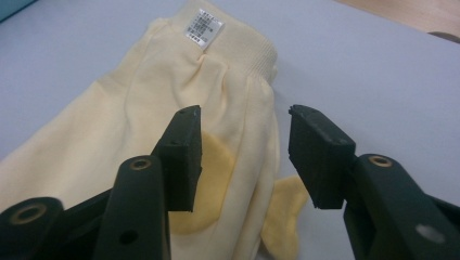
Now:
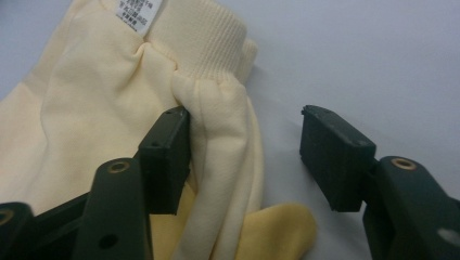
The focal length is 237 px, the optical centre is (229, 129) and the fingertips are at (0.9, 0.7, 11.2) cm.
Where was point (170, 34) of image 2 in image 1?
[225, 48]
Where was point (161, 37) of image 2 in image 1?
[218, 50]
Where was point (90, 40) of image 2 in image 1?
[163, 52]
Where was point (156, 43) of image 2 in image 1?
[214, 55]
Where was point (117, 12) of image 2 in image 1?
[185, 34]
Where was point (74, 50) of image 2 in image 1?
[152, 58]
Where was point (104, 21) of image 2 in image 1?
[175, 39]
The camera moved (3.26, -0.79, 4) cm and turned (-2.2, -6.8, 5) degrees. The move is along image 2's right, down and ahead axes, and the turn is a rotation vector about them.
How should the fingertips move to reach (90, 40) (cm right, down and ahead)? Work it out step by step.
In image 1: (163, 52)
Lens distortion: small
Corrected for the turn = (163, 52) rotated by (2.2, 6.8, -5) degrees = (185, 49)
Parallax in x = 185 - 90 = 95 px
Pixels from centre = 185 - 229 = -44 px
Depth = (focal length * move right - pixels from centre * move ahead) / parallax = (237 * 3.26 - (-44) * 4) / 95 = (772.62 - (-176)) / 95 = 948.62 / 95 = 10.0 cm
Right of the camera = (x - centre x) * depth / focal length = (90 - 229) * 10.0 / 237 = -5.9 cm
Down from the camera = (y - centre y) * depth / focal length = (40 - 129) * 10.0 / 237 = -3.8 cm
Offset = (right, down, depth) - fingertips = (-5.9, -3.8, 10.0) - (0.9, 0.7, 11.2) = (-6.8, -4.5, -1.2) cm
Between the fingers? no
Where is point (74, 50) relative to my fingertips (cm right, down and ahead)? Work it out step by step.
In image 1: (152, 58)
Lens distortion: small
Corrected for the turn = (152, 58) rotated by (2.2, 6.8, -5) degrees = (175, 56)
Parallax in x = 175 - 74 = 101 px
Pixels from centre = 175 - 229 = -54 px
Depth = (focal length * move right - pixels from centre * move ahead) / parallax = (237 * 3.26 - (-54) * 4) / 101 = (772.62 - (-216)) / 101 = 988.62 / 101 = 9.8 cm
Right of the camera = (x - centre x) * depth / focal length = (74 - 229) * 9.8 / 237 = -6.4 cm
Down from the camera = (y - centre y) * depth / focal length = (50 - 129) * 9.8 / 237 = -3.3 cm
Offset = (right, down, depth) - fingertips = (-6.4, -3.3, 9.8) - (0.9, 0.7, 11.2) = (-7.3, -4.0, -1.4) cm
Between the fingers? no
